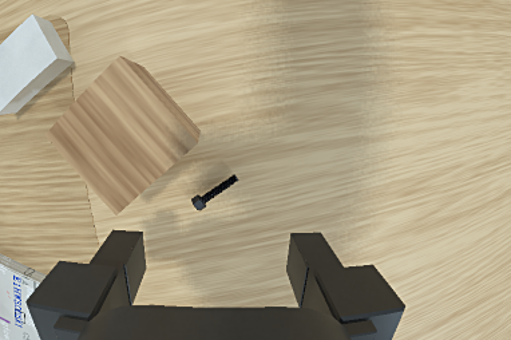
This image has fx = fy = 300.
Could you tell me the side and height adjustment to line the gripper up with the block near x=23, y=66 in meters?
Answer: The move is 0.125 m to the left and 0.097 m up.
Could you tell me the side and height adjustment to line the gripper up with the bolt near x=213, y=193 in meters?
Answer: The move is 0.003 m to the left and 0.005 m up.
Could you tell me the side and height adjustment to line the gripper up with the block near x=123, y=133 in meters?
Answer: The move is 0.046 m to the left and 0.054 m up.
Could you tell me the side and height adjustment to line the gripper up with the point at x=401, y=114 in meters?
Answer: The move is 0.144 m to the right and 0.063 m up.
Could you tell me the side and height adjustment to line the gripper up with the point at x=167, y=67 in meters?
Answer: The move is 0.033 m to the left and 0.090 m up.
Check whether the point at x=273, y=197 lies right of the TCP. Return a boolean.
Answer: True
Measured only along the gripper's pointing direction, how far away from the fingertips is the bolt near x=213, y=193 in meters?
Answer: Approximately 0.070 m.
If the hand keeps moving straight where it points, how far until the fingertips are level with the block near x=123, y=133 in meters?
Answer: Still 0.018 m.
